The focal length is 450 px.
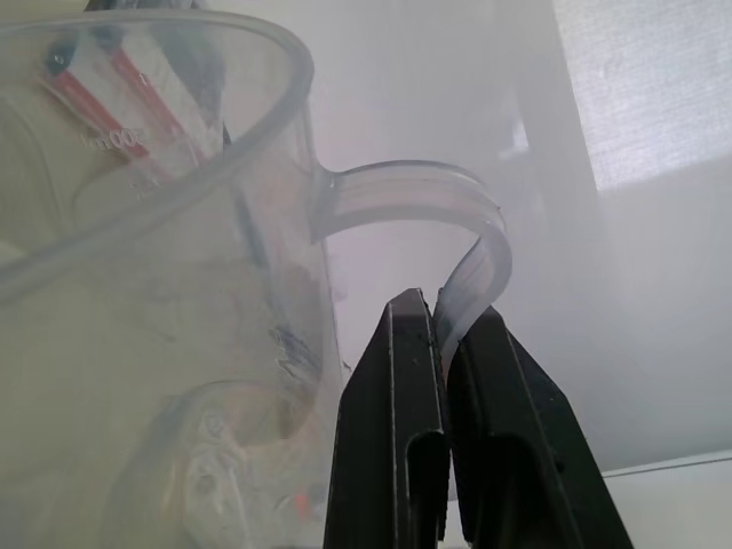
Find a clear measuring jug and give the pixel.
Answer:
[150, 229]

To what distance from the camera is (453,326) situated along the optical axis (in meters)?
0.076

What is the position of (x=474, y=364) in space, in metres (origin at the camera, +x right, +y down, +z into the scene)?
(0.017, 0.014, 0.069)

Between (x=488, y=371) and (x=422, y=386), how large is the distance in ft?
0.035

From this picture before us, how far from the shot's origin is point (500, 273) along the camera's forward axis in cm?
7.6

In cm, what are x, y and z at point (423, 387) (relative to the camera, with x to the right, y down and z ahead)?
(0.9, 1.7, 6.6)

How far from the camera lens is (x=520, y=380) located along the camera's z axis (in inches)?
2.65

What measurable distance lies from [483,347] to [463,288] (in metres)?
0.011

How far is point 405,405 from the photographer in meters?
0.063

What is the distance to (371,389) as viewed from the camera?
0.068 metres

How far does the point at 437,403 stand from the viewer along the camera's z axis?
0.209 feet

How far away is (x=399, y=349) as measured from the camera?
72mm

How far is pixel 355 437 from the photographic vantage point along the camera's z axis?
62 millimetres

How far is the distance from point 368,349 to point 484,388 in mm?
20
